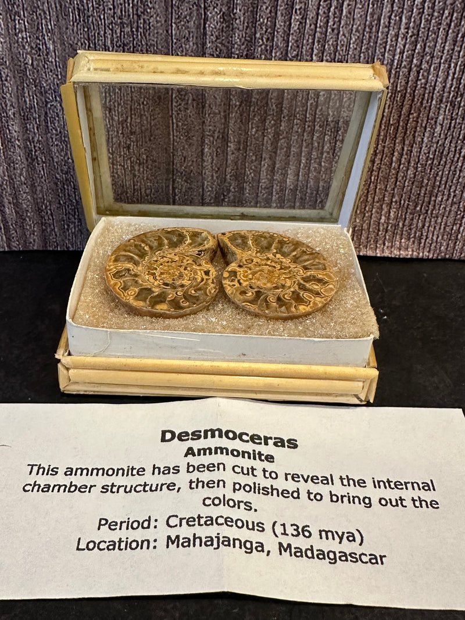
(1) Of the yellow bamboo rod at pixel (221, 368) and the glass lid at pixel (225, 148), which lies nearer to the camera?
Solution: yellow bamboo rod
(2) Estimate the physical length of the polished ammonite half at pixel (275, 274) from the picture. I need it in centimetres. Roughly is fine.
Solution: 3
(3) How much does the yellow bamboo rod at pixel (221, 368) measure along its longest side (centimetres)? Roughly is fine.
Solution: 9
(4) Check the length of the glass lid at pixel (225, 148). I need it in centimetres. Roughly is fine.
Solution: 9
